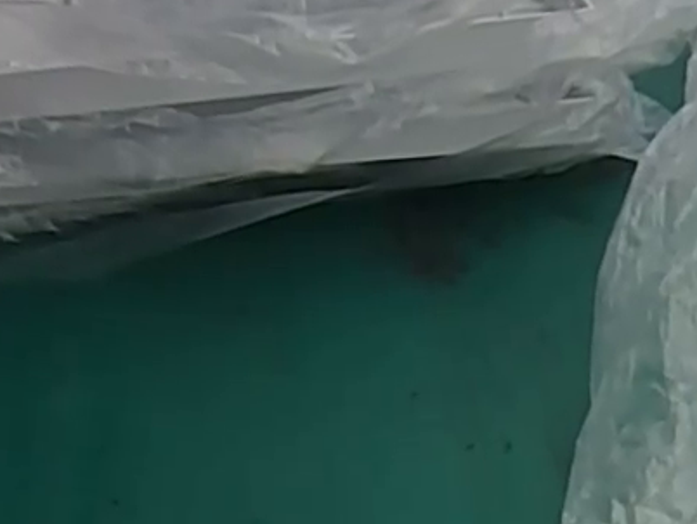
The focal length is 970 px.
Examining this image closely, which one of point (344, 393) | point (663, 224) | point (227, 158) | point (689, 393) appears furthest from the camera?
point (227, 158)

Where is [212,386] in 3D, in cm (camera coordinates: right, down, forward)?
(-4.5, 4.1, 31.7)

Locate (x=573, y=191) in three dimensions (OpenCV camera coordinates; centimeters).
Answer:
(8.8, -2.7, 38.5)

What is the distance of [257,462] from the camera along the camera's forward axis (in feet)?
0.956

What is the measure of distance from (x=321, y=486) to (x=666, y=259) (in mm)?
118

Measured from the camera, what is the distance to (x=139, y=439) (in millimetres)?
301

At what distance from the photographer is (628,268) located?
0.278 m

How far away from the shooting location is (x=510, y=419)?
295mm

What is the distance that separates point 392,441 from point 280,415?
38 millimetres

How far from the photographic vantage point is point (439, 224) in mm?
377

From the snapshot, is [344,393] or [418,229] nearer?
[344,393]

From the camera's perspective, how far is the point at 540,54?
13.00 inches

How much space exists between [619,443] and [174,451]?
0.438 ft

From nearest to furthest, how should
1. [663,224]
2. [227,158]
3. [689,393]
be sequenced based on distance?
[689,393] < [663,224] < [227,158]

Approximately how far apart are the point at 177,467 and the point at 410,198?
0.149 metres

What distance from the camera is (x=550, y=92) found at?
0.354 meters

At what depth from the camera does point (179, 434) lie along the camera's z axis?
30.2 cm

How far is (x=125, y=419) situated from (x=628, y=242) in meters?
0.165

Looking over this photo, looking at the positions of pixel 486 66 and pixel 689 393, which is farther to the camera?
pixel 486 66

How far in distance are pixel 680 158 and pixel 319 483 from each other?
0.152m

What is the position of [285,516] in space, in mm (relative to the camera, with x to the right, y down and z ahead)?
(-18, 74, 275)

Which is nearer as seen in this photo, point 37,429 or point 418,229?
point 37,429

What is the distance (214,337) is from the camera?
1.092ft
